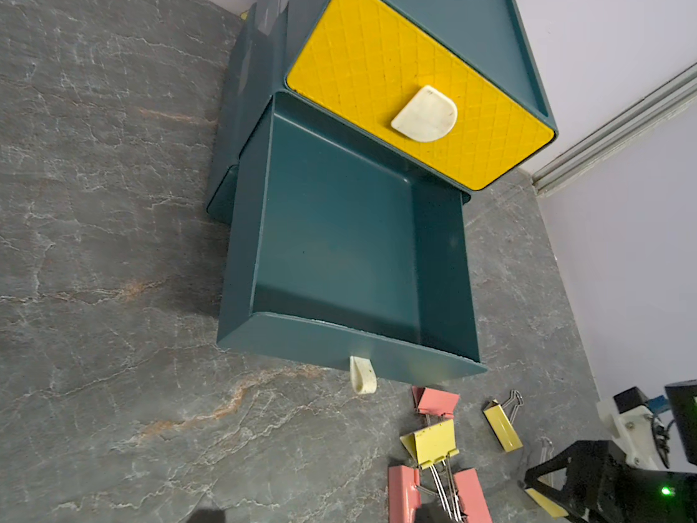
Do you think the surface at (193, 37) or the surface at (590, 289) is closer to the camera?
The surface at (193, 37)
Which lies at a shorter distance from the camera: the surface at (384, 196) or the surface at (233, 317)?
The surface at (233, 317)
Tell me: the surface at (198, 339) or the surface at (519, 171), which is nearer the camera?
The surface at (198, 339)
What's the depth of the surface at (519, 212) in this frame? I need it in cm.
77.6 cm
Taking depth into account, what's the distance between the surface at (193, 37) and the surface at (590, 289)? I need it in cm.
72.2 cm
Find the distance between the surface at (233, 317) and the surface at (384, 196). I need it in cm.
20.7 cm
